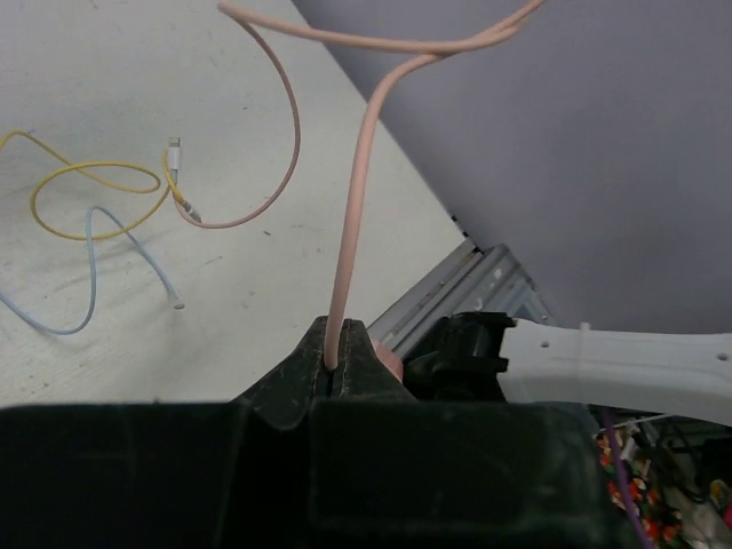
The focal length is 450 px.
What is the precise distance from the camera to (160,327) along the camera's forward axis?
0.406 meters

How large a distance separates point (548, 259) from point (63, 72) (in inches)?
25.26

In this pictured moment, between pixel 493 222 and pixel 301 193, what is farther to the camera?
pixel 493 222

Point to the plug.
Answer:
(391, 363)

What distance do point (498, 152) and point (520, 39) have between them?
0.143 metres

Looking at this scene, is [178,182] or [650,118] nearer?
[178,182]

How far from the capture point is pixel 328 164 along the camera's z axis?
57.8 centimetres

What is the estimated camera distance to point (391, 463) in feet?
0.103

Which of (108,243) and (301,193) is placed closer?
(108,243)

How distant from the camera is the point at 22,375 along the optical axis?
34.2 centimetres

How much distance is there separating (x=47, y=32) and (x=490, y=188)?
22.12 inches

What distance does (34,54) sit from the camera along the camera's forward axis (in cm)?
43.3

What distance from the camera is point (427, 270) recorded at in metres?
0.603

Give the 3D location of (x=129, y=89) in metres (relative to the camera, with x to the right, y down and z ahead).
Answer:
(-0.241, -0.201, 0.472)

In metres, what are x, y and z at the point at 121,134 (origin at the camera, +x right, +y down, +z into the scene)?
(-0.238, -0.146, 0.450)

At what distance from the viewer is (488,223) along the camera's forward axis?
2.270 feet

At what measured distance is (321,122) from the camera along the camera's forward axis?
0.598m

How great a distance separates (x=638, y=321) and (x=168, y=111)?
0.664m
